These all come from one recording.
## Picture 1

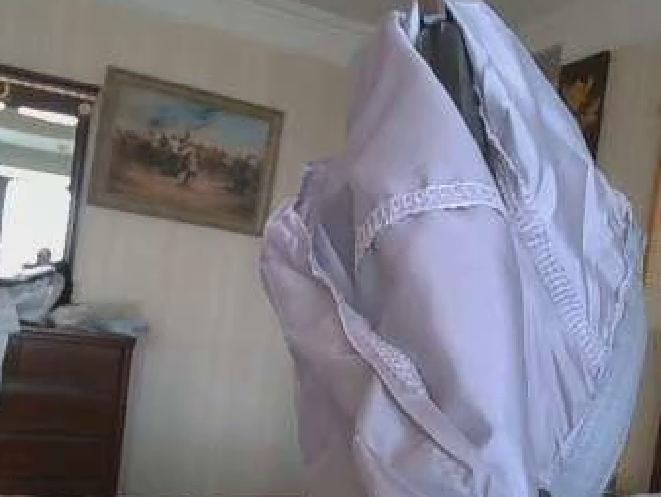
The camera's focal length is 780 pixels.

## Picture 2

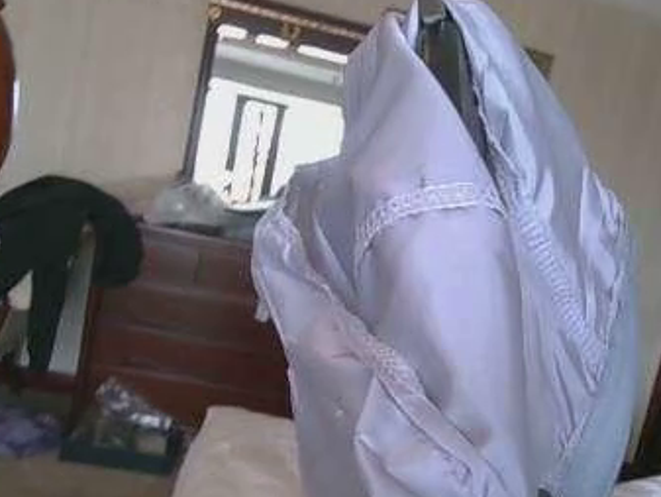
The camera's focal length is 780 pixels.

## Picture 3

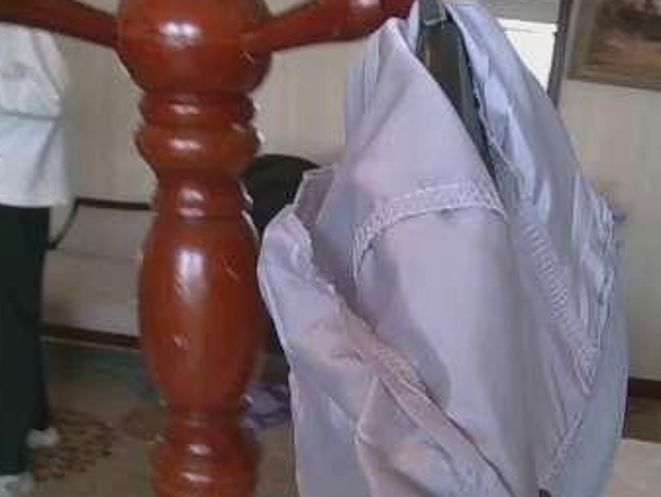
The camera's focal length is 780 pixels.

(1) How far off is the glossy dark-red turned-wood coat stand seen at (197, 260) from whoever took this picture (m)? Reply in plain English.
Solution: From the viewpoint of this photo, the glossy dark-red turned-wood coat stand seen at (197, 260) is 0.47 meters away.
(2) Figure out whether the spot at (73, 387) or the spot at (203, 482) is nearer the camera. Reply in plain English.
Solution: Of the spot at (203, 482) and the spot at (73, 387), the lower depth value goes to the spot at (203, 482).
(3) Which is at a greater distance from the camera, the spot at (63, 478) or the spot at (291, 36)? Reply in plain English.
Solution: In terms of distance to the camera, between the spot at (63, 478) and the spot at (291, 36) the larger belongs to the spot at (63, 478).
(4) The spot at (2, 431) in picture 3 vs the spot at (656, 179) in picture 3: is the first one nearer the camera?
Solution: Yes
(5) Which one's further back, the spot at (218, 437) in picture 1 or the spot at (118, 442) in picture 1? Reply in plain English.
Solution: Of the spot at (218, 437) in picture 1 and the spot at (118, 442) in picture 1, the one sitting further away is the spot at (218, 437) in picture 1.
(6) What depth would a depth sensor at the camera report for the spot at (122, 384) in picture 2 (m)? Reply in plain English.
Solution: Seen from the camera, the spot at (122, 384) in picture 2 lies at a depth of 3.22 meters.
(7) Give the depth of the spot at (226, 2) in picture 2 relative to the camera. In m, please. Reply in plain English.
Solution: The camera is separated from the spot at (226, 2) in picture 2 by 3.51 meters.
